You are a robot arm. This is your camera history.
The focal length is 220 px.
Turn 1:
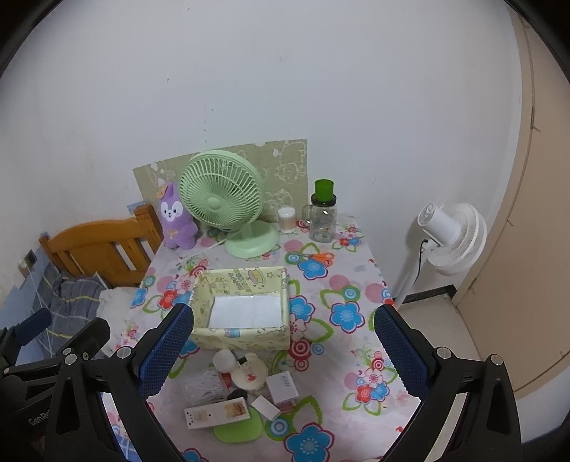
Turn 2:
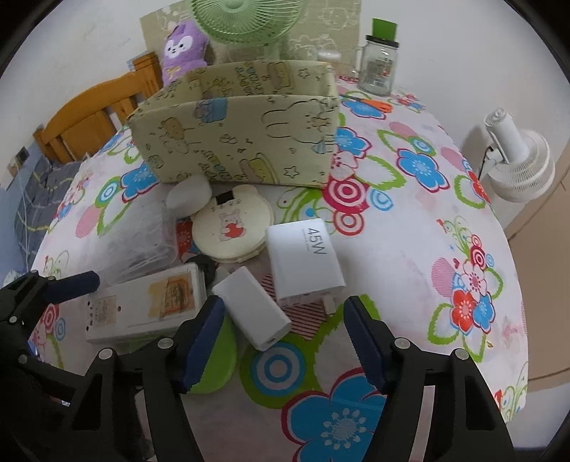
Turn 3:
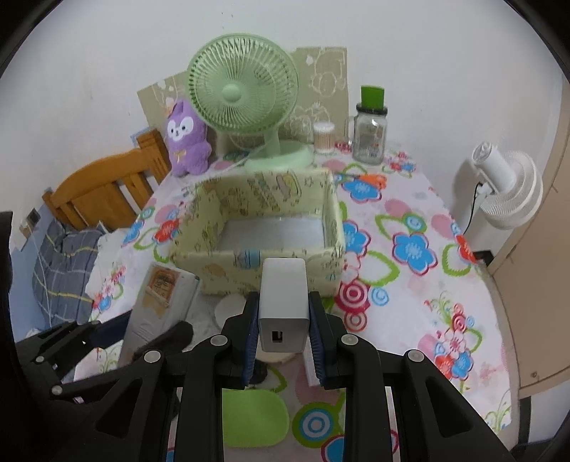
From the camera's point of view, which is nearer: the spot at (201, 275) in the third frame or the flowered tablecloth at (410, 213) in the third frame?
the spot at (201, 275) in the third frame
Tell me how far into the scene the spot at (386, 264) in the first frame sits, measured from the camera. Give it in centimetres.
96.8 cm
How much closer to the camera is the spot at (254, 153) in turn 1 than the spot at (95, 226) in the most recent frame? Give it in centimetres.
16.7 cm
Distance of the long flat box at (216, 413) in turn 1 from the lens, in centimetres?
28.8 cm
